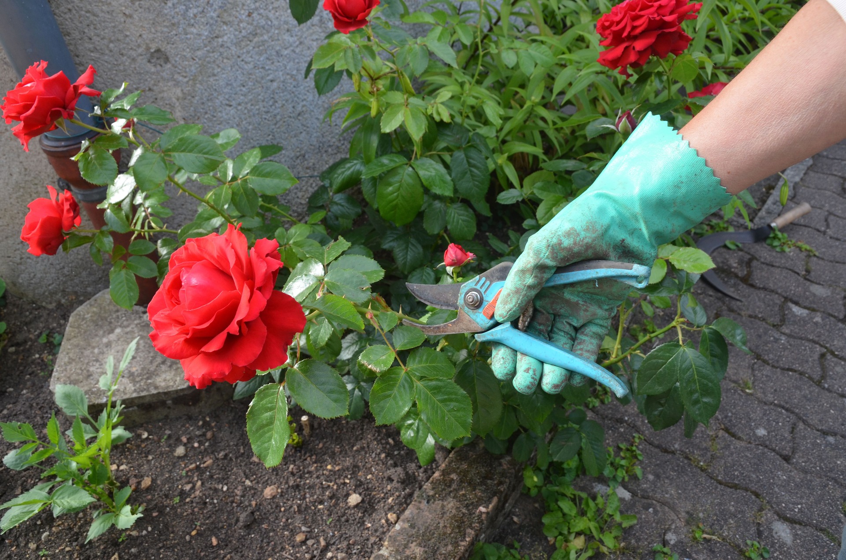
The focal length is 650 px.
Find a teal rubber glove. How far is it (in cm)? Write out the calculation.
Location: (608, 233)
Edge pixels: (502, 380), (684, 141)
Span in the image = √((684 − 502)² + (380 − 141)²) = 300 px
Physical span ≈ 22.9 cm
Depth = focal length × physical span / span in the image = 650 × 22.9 / 300 = 49.6 cm
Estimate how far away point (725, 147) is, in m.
0.465
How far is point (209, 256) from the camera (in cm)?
41.1
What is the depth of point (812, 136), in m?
0.445
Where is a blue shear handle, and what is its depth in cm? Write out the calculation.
Location: (551, 355)
Edge pixels: (477, 333), (628, 387)
Span in the image = √((628 − 477)² + (387 − 333)²) = 160 px
Physical span ≈ 12.3 cm
Depth = focal length × physical span / span in the image = 650 × 12.3 / 160 = 50.0 cm
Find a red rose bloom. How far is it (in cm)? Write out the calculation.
Location: (223, 310)
Edge pixels: (218, 379), (230, 225)
Span in the image = √((230 − 218)² + (379 − 225)²) = 154 px
Physical span ≈ 9.6 cm
Depth = focal length × physical span / span in the image = 650 × 9.6 / 154 = 40.5 cm
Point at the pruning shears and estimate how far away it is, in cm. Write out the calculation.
Location: (513, 335)
Edge pixels: (403, 320), (644, 286)
Span in the image = √((644 − 403)² + (320 − 286)²) = 243 px
Physical span ≈ 19.4 cm
Depth = focal length × physical span / span in the image = 650 × 19.4 / 243 = 51.9 cm
